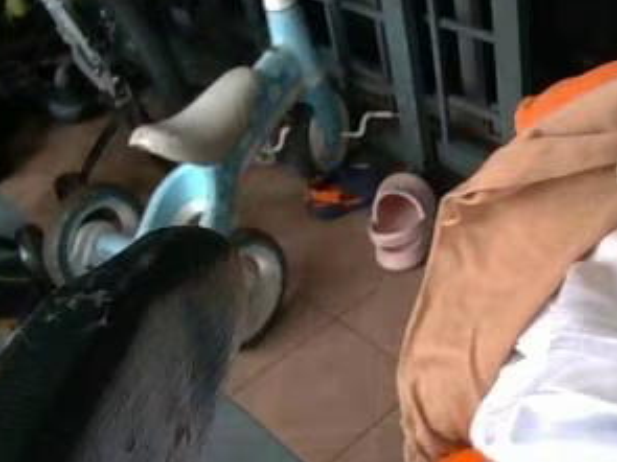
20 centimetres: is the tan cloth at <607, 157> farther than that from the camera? Yes
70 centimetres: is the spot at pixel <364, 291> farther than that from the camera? Yes
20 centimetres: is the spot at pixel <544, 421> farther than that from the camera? Yes
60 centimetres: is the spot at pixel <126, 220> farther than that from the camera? Yes
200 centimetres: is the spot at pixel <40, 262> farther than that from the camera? No
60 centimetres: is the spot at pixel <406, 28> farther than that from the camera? Yes
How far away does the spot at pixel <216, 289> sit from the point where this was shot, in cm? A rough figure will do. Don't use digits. Nine centimetres
